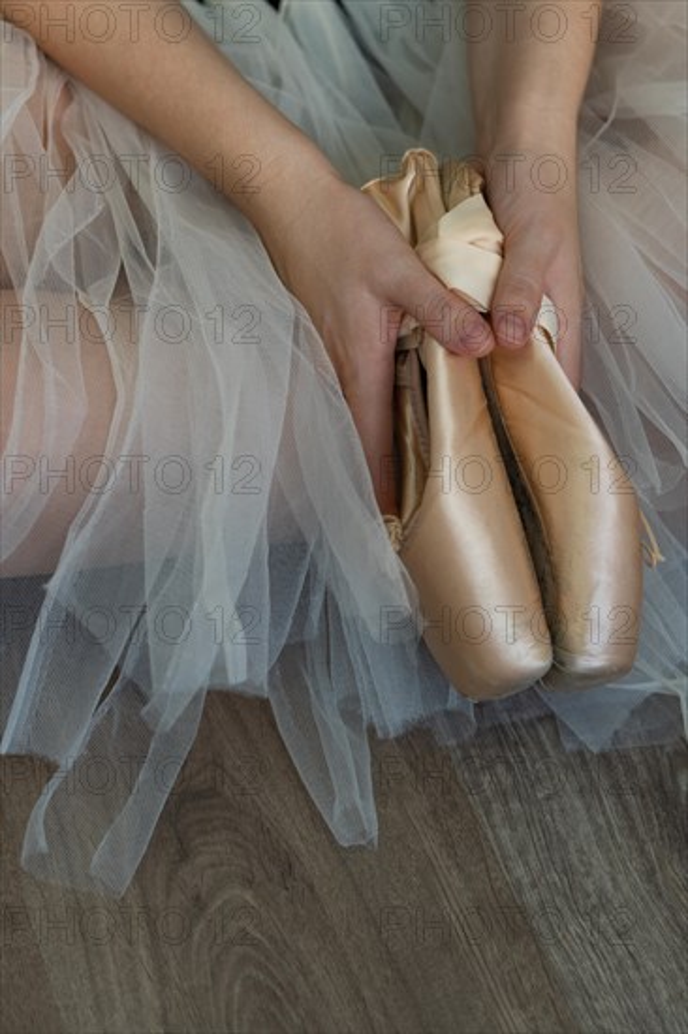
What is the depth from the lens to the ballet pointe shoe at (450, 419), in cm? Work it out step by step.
Edges: (418, 147), (488, 700)
Actual span across the line of sight ≈ 30.1 cm
Span in the image = √((488 - 418)² + (700 - 147)²) = 557 px
Focal length ≈ 1380 px
Distance from the camera = focal length · actual span / span in the image = 1380 · 30.1 / 557 = 74.6 cm
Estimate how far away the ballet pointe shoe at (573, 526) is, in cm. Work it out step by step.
Edges: (534, 331), (619, 678)
Actual span across the line of sight ≈ 19.3 cm
Span in the image = √((619 - 534)² + (678 - 331)²) = 357 px
Distance from the camera = focal length · actual span / span in the image = 1380 · 19.3 / 357 = 74.6 cm
